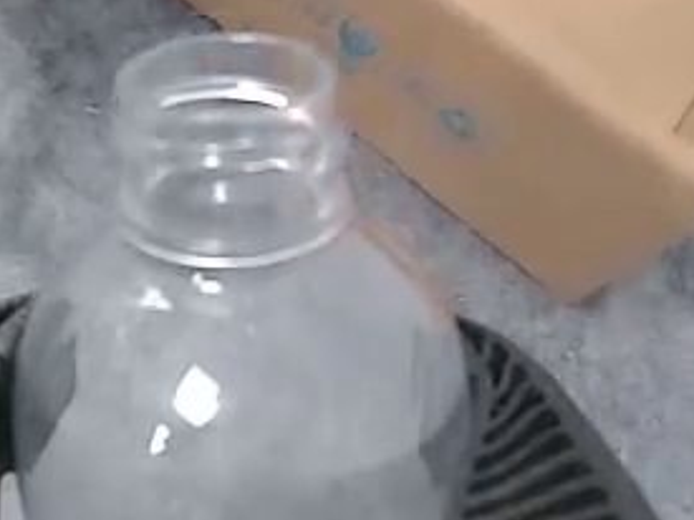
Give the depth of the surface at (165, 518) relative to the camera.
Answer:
Judging by eye, the surface at (165, 518) is 0.109 m from the camera.
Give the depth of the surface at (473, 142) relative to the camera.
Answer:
Judging by eye, the surface at (473, 142) is 0.200 m from the camera.
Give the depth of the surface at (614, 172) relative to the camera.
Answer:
Judging by eye, the surface at (614, 172) is 0.183 m from the camera.
